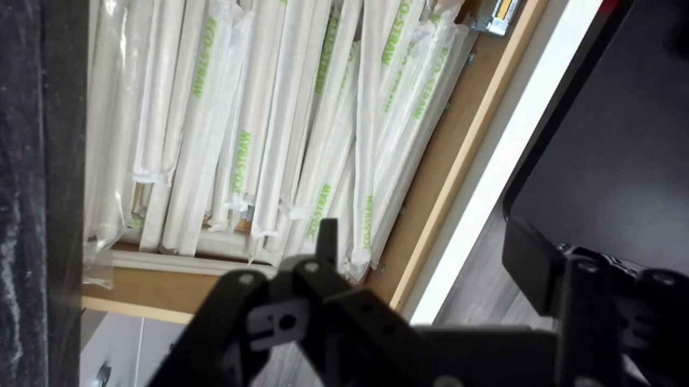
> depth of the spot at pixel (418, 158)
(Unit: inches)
13.1 in
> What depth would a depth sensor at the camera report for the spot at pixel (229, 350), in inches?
3.4 in
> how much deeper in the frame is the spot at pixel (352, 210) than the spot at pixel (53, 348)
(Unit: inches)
4.0 in
